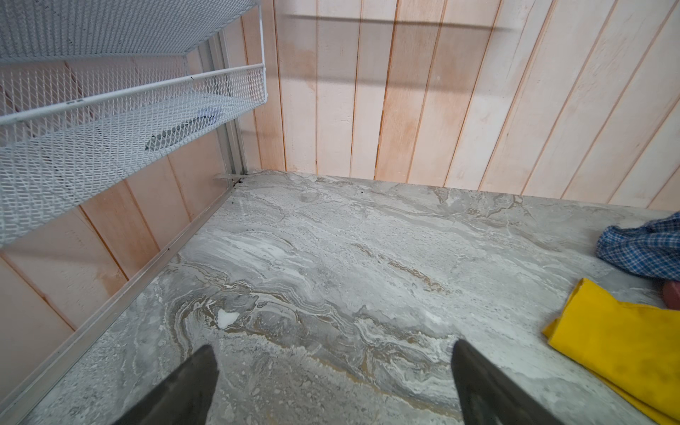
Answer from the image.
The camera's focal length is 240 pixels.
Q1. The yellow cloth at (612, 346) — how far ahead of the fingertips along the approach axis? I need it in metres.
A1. Around 0.075 m to go.

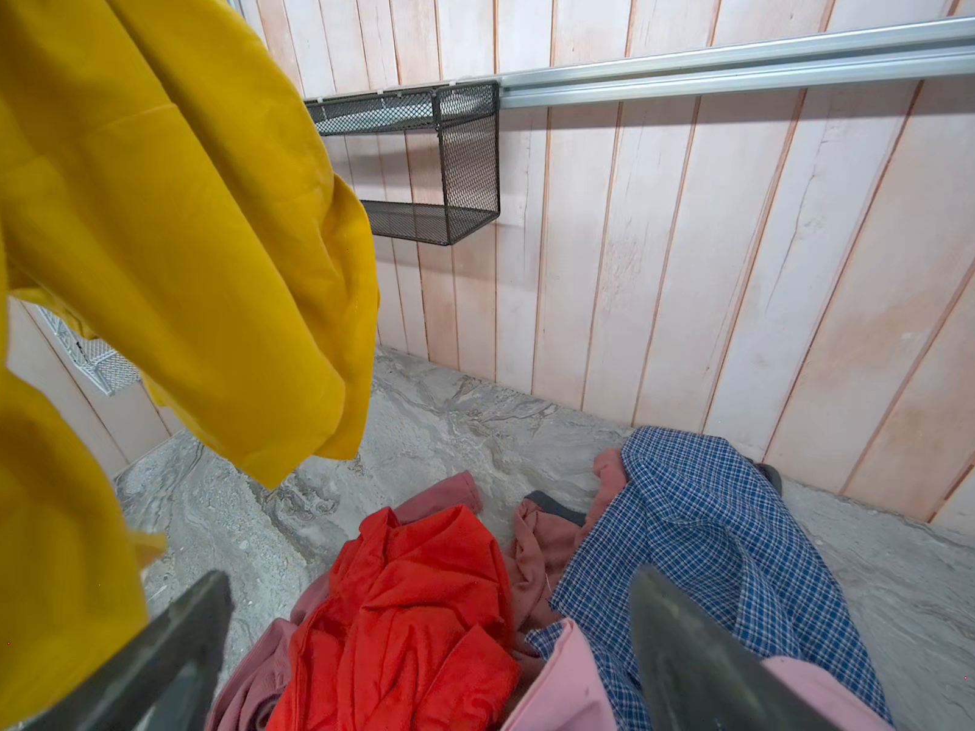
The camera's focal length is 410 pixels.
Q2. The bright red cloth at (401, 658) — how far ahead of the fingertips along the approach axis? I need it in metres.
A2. Around 0.094 m to go.

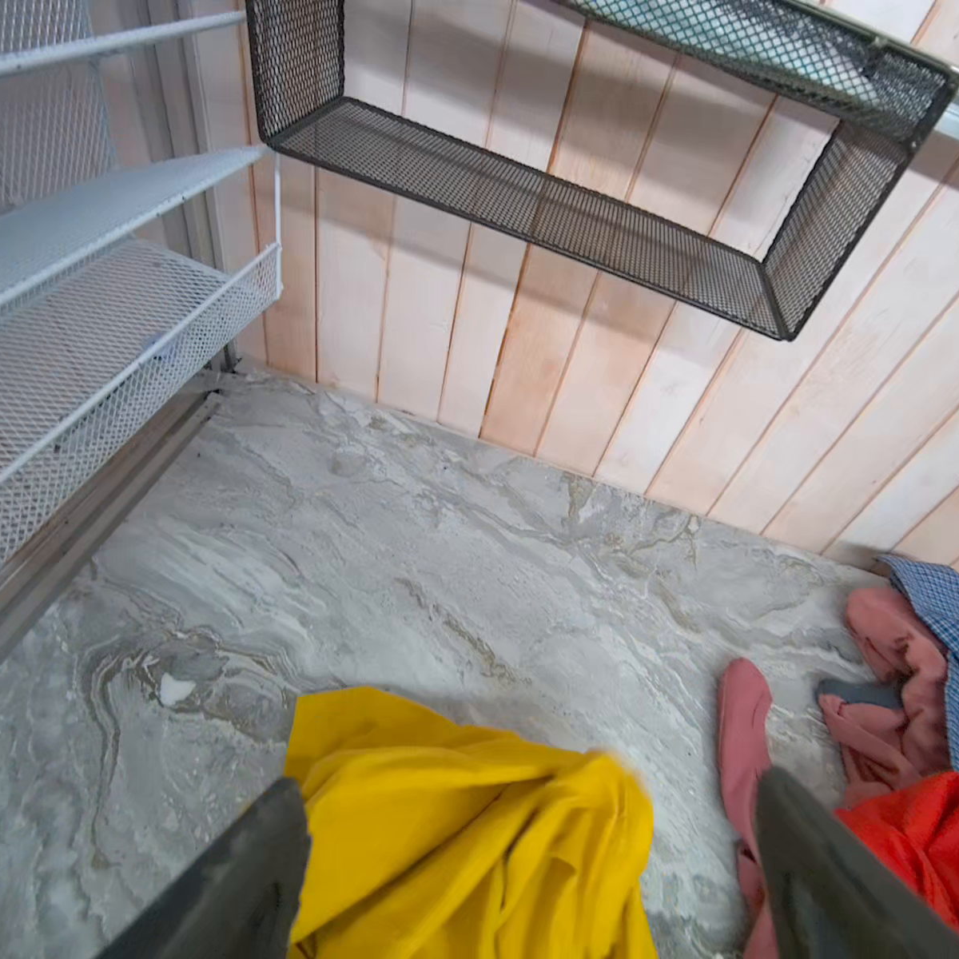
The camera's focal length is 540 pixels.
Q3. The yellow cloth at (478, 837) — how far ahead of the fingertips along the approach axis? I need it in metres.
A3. Around 0.118 m to go.

